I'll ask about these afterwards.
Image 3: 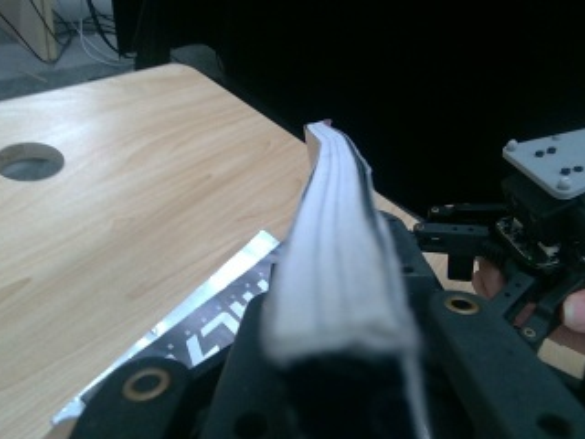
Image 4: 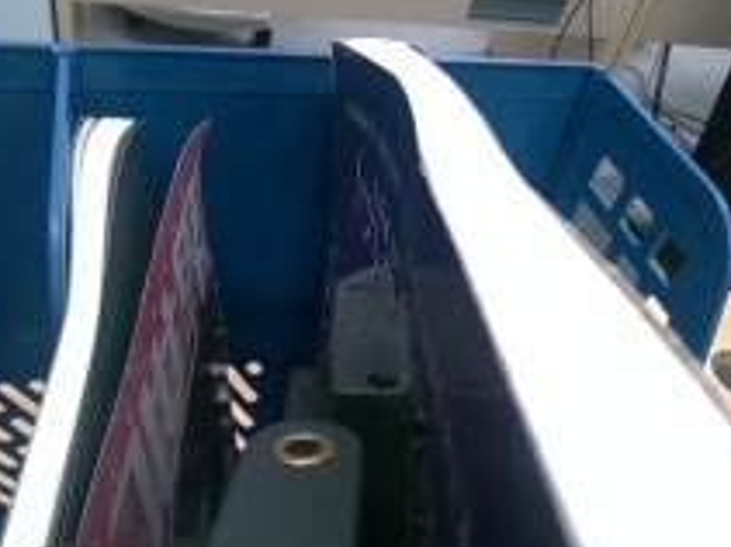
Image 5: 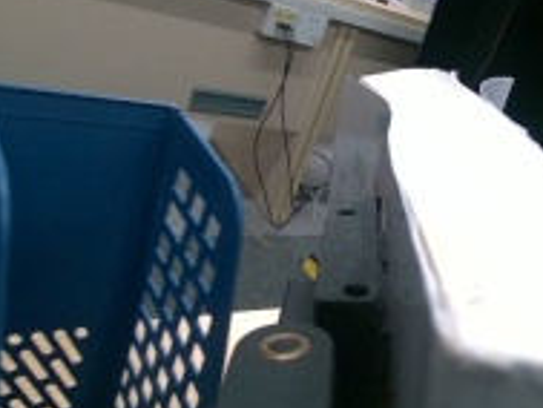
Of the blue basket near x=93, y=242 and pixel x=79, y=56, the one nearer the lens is the blue basket near x=93, y=242.
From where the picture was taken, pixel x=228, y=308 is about 25.8 centimeters away.
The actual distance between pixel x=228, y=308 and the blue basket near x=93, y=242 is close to 10.0 centimeters.
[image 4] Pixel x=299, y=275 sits 27.2 centimeters from the camera.
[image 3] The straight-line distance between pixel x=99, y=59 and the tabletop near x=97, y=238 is 154.8 centimeters.
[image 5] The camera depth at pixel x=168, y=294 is 31.1 centimeters.
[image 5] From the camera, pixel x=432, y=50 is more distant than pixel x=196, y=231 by 124.5 centimeters.
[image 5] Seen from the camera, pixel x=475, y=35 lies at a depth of 152.1 centimeters.
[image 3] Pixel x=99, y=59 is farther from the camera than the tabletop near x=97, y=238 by 126.9 centimeters.
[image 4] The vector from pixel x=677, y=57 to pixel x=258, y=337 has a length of 197.9 centimeters.
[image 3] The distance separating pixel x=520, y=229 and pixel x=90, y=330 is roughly 27.5 centimeters.
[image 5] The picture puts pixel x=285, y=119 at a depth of 181.3 centimeters.
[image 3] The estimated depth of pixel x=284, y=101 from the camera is 136.4 centimeters.
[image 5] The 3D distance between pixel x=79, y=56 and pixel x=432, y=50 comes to 83.3 centimeters.
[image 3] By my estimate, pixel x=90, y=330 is 25.4 centimeters from the camera.
